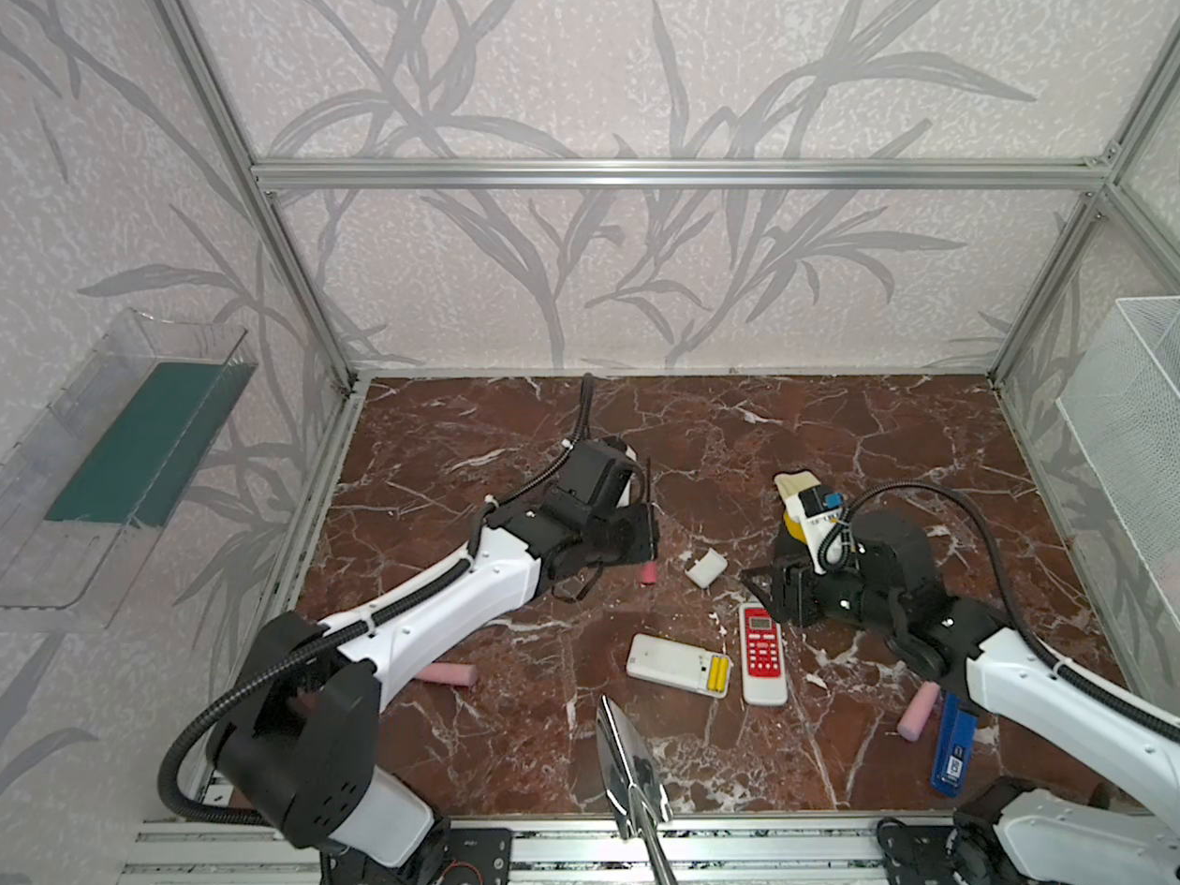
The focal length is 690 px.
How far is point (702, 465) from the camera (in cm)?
111.7
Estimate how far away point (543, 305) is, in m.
1.183
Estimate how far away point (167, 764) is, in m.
0.408
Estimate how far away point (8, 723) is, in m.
0.630
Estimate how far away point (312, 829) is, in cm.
44.5
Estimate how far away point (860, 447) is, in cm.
114.7
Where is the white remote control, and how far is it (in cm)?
(706, 570), 100.2 cm
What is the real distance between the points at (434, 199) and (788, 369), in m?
0.674
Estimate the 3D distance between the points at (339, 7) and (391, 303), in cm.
46.0
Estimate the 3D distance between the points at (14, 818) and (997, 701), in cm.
88.5
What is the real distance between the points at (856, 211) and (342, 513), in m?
0.917
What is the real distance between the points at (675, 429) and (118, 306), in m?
0.767
